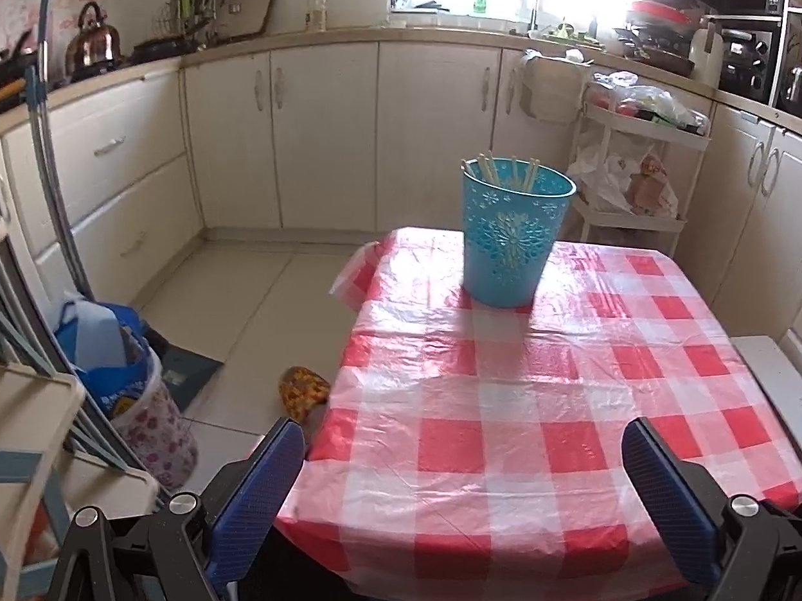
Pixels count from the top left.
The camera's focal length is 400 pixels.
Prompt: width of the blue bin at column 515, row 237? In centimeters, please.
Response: I'd say 11.4 cm.

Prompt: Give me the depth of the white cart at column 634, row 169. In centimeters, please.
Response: It's roughly 96.1 cm from the lens.

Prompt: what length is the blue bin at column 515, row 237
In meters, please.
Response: Approximately 0.198 m.

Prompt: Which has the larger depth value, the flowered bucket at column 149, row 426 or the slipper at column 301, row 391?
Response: I'd go with the slipper.

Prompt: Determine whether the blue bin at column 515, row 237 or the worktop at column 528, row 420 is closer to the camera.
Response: The nearer one is the worktop.

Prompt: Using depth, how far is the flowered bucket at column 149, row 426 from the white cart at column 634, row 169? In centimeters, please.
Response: approx 126.5 cm

